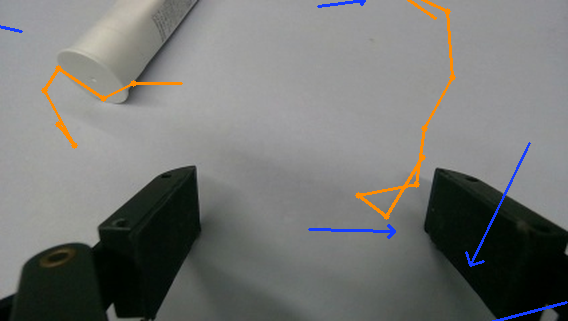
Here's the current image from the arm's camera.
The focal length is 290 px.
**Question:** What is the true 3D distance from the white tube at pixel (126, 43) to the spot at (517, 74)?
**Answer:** 7.0 inches.

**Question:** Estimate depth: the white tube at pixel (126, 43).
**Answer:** 4.7 inches.

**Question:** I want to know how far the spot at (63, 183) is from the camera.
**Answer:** 4.3 inches.

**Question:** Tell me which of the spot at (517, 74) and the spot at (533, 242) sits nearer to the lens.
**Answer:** The spot at (533, 242).

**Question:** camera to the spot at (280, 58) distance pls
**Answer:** 5.6 inches.

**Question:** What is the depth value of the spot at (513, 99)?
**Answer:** 5.1 inches.

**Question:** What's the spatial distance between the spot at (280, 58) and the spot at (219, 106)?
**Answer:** 1.6 inches.

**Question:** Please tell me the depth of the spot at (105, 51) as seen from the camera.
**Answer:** 4.4 inches.

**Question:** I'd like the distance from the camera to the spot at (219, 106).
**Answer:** 5.0 inches.

